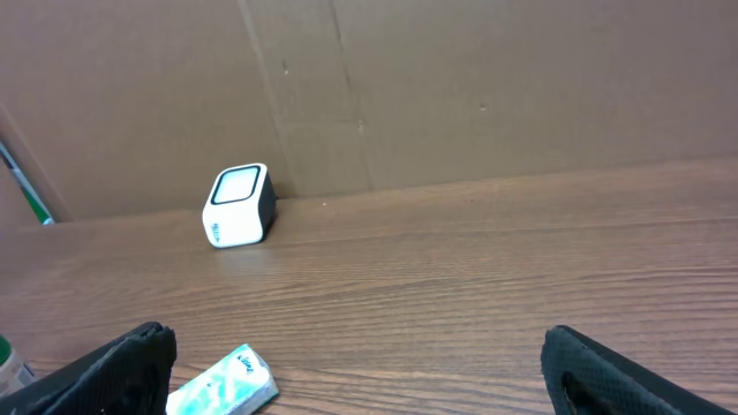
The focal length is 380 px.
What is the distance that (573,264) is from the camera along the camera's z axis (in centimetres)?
38.4

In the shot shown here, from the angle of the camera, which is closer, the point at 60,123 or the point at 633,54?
the point at 633,54

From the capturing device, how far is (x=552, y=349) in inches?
3.56

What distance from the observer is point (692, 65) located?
1.584 feet

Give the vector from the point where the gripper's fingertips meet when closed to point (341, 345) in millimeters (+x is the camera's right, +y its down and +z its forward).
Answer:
(-22, 95, 253)

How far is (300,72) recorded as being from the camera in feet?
1.957

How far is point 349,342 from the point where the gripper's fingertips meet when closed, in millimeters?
271

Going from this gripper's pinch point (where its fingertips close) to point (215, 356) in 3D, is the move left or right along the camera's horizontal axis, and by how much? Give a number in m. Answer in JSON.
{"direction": "left", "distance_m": 0.148}

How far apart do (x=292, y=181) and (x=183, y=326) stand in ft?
1.107

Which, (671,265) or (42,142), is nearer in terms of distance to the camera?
(671,265)

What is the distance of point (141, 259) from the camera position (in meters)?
0.599

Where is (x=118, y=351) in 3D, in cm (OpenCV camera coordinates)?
(-5.0, 2.9, 7.5)

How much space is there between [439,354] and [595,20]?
46.8cm

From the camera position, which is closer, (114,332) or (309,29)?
(114,332)

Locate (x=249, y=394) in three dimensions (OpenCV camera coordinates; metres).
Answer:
(-0.090, 0.146, 0.288)

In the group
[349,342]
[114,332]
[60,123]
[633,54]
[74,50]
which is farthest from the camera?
[60,123]

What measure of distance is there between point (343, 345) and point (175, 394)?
0.141 meters

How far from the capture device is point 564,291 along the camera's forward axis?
354 mm

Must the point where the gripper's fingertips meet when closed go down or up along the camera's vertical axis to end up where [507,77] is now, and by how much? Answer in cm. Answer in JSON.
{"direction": "up", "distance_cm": 22.0}

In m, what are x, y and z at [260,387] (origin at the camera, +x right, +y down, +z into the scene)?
(-0.083, 0.143, 0.293)

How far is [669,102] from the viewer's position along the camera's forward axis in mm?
508

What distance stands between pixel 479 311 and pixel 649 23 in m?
0.436

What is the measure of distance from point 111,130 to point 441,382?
77.5 cm

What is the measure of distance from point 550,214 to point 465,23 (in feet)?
0.936

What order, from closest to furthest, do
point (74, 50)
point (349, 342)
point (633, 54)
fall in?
point (349, 342)
point (633, 54)
point (74, 50)

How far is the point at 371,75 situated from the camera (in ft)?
1.891

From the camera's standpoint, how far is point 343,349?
0.343 metres
